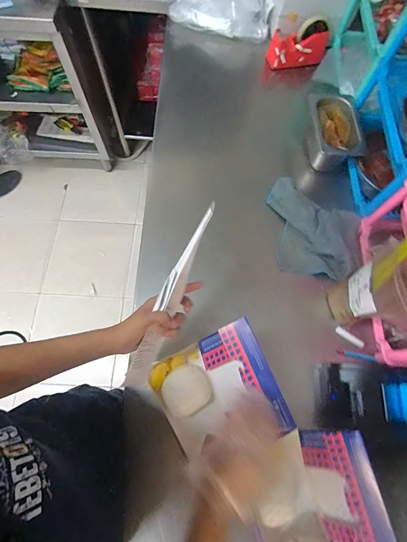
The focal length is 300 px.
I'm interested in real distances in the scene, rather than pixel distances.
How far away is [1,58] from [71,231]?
0.735 m

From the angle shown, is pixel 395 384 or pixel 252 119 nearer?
pixel 395 384

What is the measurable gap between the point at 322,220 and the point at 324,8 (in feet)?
1.988

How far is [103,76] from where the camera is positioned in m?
1.249

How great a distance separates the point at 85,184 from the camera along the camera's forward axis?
1.526 metres

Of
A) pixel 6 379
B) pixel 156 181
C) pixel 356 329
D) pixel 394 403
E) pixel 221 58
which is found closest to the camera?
pixel 6 379

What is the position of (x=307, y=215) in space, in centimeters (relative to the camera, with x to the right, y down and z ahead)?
(23.1, -12.3, 65.7)

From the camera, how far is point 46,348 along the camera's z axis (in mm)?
408

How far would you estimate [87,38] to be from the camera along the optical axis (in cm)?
106.0

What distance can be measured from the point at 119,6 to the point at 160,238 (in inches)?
31.97

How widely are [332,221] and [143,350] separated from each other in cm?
47.2

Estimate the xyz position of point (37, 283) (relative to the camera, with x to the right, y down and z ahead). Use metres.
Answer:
(-0.795, 0.061, 1.418)

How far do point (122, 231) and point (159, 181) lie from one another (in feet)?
1.098

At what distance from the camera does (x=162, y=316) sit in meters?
0.442

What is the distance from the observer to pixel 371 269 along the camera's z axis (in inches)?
19.42

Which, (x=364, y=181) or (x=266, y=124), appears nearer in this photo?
(x=364, y=181)

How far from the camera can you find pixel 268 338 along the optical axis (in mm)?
622

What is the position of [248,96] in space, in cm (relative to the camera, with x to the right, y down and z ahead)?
(15.2, -59.1, 100.2)

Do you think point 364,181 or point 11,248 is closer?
point 364,181

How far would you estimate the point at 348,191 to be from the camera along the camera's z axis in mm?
715

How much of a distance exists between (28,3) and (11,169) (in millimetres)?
797

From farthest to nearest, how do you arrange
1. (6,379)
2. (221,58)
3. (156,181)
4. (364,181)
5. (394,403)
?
(156,181)
(221,58)
(364,181)
(394,403)
(6,379)

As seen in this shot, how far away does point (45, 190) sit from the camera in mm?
1505
